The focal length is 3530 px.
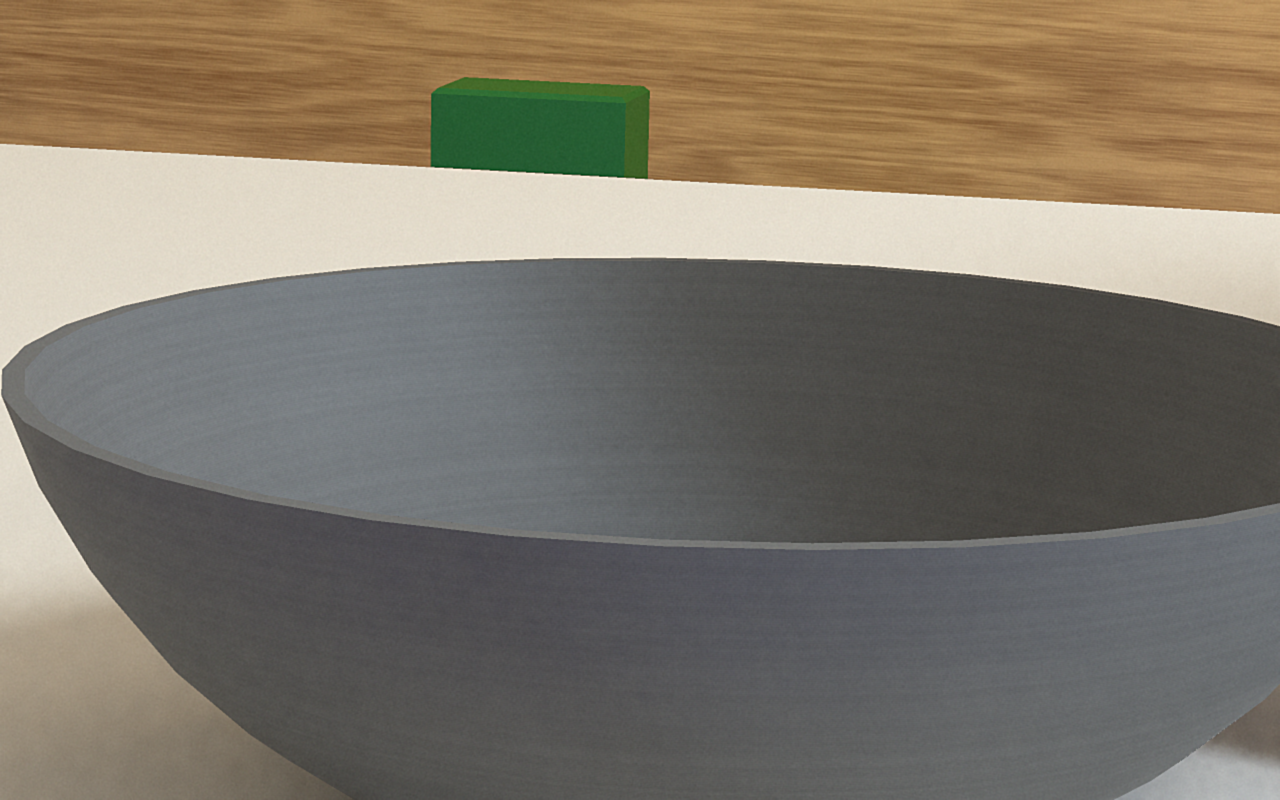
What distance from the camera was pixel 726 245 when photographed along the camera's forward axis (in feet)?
3.11

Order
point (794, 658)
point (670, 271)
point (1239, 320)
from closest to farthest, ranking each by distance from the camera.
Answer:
point (794, 658)
point (1239, 320)
point (670, 271)

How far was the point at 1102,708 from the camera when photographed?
1.347ft

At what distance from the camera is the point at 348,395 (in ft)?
1.78

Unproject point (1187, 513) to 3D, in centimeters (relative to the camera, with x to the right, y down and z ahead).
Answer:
(8.1, 1.7, 52.0)

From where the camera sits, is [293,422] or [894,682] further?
[293,422]

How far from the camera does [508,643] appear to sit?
0.39m

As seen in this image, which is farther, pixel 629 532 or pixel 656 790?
pixel 629 532

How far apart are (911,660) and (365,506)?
16.0 cm

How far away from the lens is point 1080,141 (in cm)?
290.9

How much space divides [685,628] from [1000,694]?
39mm

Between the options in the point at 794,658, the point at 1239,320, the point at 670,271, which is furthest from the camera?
the point at 670,271

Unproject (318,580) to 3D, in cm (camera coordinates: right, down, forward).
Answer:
(-3.6, 2.0, 40.1)

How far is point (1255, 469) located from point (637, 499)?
0.10m

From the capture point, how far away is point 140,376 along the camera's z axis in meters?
0.51

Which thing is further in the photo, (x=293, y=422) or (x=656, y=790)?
(x=293, y=422)

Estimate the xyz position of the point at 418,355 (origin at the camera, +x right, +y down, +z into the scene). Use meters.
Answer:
(-0.035, -0.007, 0.553)

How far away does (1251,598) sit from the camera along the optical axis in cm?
41.2

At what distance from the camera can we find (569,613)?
1.279 ft

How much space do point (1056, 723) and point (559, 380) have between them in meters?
0.17

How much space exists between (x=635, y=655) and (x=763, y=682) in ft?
0.05

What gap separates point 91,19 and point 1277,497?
2.84 meters

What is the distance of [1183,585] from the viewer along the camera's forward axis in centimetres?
40.2
